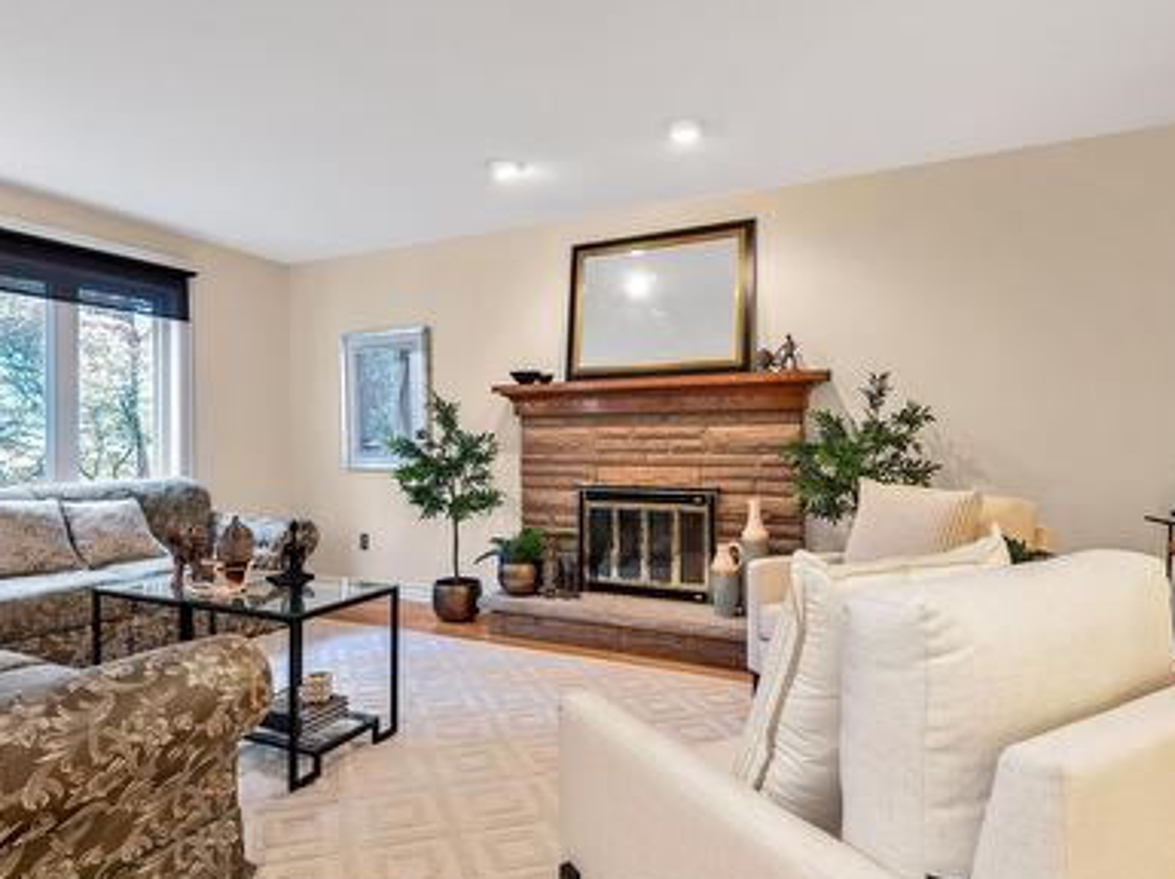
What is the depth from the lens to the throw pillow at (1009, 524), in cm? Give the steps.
Opposite edges: (981, 506), (1044, 532)
Physical span across the line of sight ≈ 25.3 cm
Apparent span = √((1044 - 981)² + (532 - 506)²) = 68 px
Focal length ≈ 770 px
Depth = focal length · physical span / apparent span = 770 · 25.3 / 68 = 286.5 cm
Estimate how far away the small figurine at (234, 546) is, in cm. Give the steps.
Opposite edges: (238, 517), (230, 583)
Physical span across the line of sight ≈ 23.4 cm
Apparent span = √((238 - 230)² + (583 - 517)²) = 66 px
Depth = focal length · physical span / apparent span = 770 · 23.4 / 66 = 273.0 cm
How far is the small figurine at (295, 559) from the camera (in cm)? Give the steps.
Opposite edges: (308, 520), (287, 589)
Physical span across the line of sight ≈ 25.4 cm
Apparent span = √((308 - 287)² + (589 - 520)²) = 72 px
Depth = focal length · physical span / apparent span = 770 · 25.4 / 72 = 271.6 cm
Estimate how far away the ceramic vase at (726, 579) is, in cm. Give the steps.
Opposite edges: (725, 543), (725, 616)
Physical span across the line of sight ≈ 36.0 cm
Apparent span = 616 - 543 = 73 px
Depth = focal length · physical span / apparent span = 770 · 36.0 / 73 = 379.7 cm
